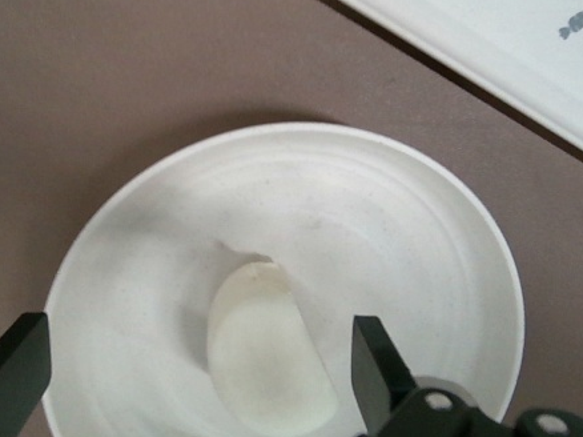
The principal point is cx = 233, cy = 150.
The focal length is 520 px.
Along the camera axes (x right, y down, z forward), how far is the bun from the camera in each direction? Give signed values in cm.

(1.2, 6.8, 17.4)

